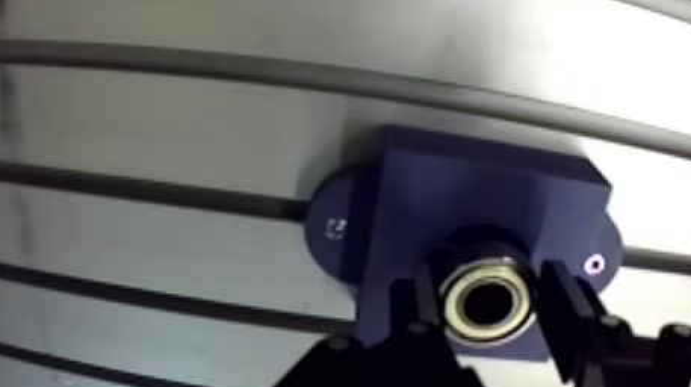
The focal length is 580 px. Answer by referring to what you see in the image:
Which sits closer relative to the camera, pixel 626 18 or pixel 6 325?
pixel 626 18

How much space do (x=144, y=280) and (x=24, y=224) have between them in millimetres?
59

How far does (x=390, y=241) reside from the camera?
18.4cm

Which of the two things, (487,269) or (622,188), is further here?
(622,188)

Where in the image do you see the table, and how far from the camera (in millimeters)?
(129, 29), 184 millimeters

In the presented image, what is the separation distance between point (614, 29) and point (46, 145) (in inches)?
8.30

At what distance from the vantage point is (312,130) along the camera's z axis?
0.648 ft

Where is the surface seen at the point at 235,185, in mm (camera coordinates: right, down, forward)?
(-40, -3, 207)

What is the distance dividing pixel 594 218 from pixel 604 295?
5.8 cm

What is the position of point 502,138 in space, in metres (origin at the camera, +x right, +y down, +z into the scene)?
(0.054, -0.019, 0.194)

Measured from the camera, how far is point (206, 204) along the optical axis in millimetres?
214

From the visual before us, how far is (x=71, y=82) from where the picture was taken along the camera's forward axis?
193 millimetres

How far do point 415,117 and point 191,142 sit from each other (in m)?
0.079

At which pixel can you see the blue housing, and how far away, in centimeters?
(483,201), 17.9 centimeters

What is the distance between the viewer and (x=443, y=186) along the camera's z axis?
0.582 ft

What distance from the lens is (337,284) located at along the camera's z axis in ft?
0.731

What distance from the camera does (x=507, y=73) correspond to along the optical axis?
0.605 ft

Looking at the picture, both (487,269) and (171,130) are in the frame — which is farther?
(171,130)

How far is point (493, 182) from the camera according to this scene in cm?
17.7
